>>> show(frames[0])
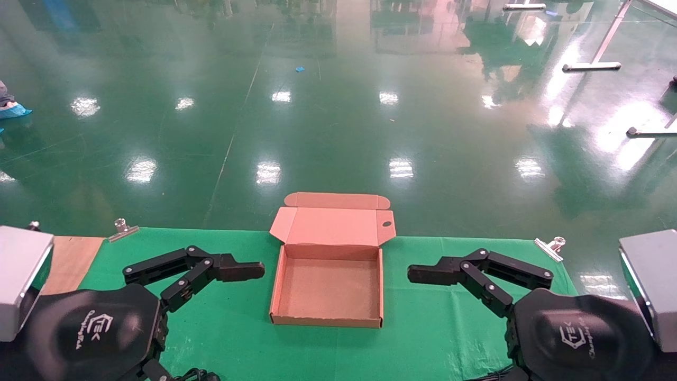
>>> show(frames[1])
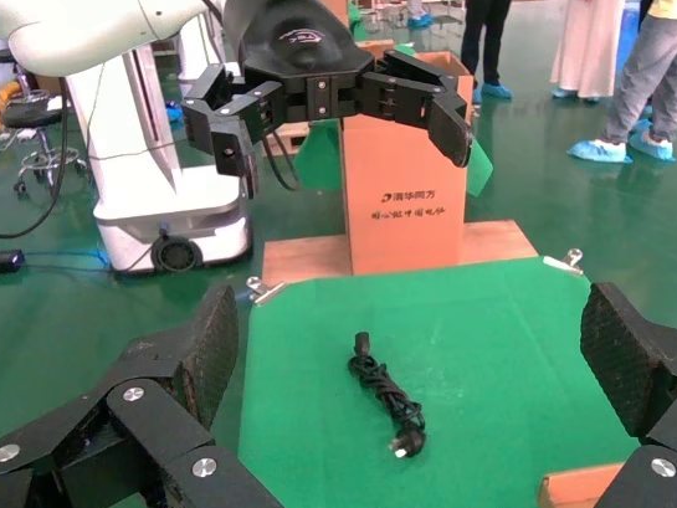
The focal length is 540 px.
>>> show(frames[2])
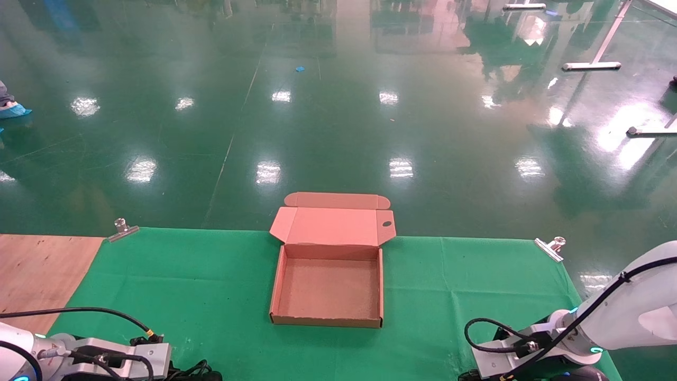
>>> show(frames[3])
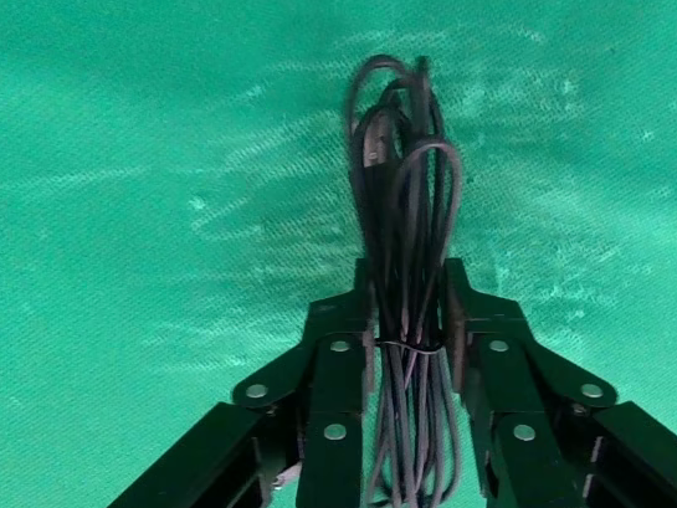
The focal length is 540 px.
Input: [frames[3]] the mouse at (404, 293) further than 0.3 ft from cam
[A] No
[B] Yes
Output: [B] Yes
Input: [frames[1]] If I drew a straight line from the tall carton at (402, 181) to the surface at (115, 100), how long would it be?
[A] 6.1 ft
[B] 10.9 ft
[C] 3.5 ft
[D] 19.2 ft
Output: [C] 3.5 ft
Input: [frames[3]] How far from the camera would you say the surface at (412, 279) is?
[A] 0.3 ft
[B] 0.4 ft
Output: [B] 0.4 ft
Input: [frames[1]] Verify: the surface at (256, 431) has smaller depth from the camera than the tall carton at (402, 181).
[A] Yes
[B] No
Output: [A] Yes
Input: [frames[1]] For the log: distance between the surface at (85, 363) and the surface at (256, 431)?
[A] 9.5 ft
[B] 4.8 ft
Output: [B] 4.8 ft
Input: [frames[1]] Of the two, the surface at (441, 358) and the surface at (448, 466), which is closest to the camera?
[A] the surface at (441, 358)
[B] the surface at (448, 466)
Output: [B] the surface at (448, 466)
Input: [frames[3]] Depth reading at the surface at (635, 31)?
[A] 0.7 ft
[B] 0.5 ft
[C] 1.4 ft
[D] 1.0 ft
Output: [B] 0.5 ft
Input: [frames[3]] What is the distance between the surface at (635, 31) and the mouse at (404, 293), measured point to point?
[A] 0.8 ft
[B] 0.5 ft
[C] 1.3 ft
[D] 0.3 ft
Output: [D] 0.3 ft
